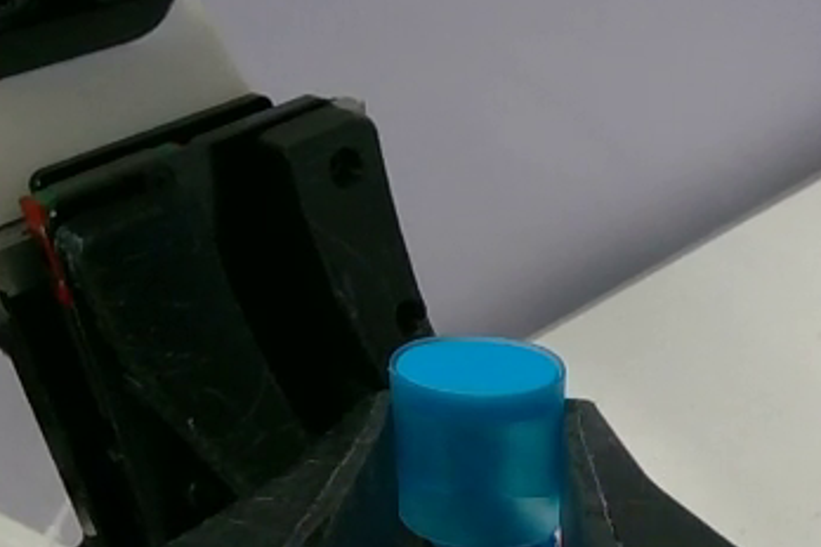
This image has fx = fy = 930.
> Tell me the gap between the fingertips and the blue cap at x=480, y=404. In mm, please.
18 mm.
